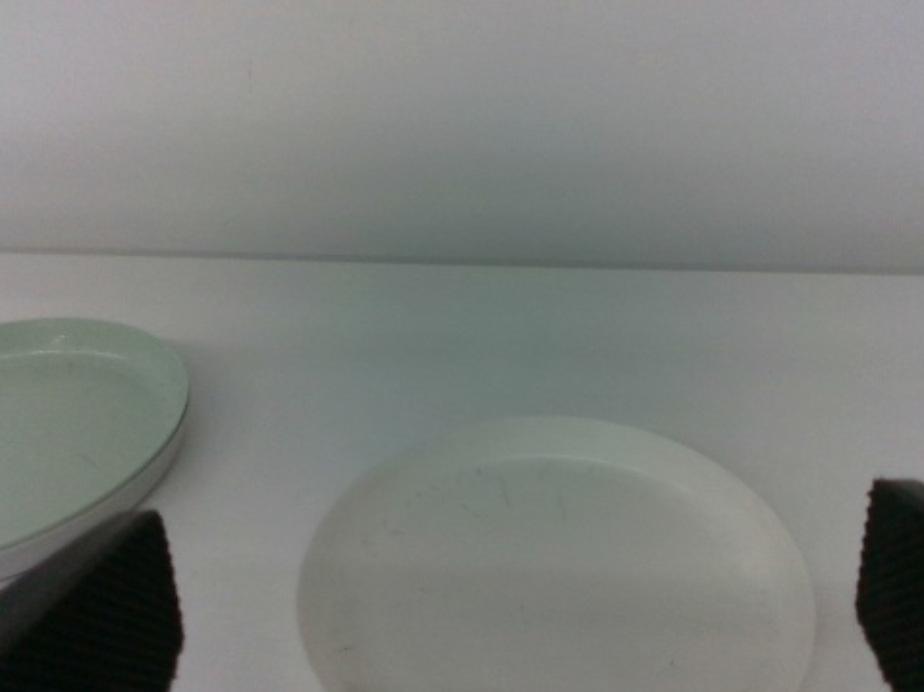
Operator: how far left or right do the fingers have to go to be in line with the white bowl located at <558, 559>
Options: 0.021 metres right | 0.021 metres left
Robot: 0.021 metres right
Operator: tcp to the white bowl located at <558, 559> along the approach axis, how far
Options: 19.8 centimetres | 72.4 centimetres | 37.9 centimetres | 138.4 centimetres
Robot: 19.8 centimetres
